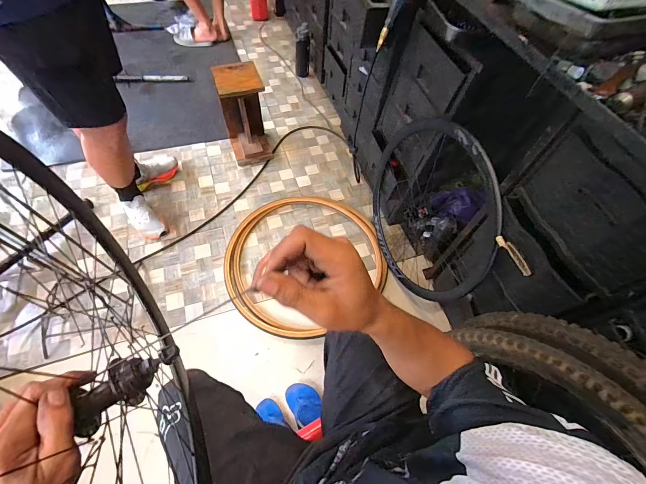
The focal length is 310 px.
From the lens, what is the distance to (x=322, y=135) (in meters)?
1.741

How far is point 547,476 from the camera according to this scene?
21.3 centimetres

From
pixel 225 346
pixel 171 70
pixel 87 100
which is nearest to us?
pixel 87 100

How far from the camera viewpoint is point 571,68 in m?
0.604

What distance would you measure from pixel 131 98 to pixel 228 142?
732 mm

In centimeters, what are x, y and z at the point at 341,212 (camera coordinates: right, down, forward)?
(8.4, -14.0, 144.3)

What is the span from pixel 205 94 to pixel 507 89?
167.9cm

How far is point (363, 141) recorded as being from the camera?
145.7cm

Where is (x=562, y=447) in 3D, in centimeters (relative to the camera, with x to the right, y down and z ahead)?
(17.6, 15.1, 22.7)

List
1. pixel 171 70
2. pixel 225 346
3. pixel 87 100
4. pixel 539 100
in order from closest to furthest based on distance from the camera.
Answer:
pixel 539 100 → pixel 87 100 → pixel 225 346 → pixel 171 70

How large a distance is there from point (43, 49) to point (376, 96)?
107.1cm

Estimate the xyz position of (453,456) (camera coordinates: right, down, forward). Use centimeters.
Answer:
(11.8, 19.4, 27.8)

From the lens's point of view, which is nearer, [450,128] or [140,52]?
[450,128]

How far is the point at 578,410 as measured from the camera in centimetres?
57.6

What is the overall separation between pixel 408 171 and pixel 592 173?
0.664 metres

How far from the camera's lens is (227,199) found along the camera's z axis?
4.815ft

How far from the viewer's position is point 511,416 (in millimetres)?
294

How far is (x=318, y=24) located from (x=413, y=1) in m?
0.938

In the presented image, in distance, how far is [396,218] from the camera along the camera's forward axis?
1391mm

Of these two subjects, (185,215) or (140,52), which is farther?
(140,52)

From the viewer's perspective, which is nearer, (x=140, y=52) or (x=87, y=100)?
(x=87, y=100)

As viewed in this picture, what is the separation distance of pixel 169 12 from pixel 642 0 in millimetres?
2601

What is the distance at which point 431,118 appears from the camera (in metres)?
1.031
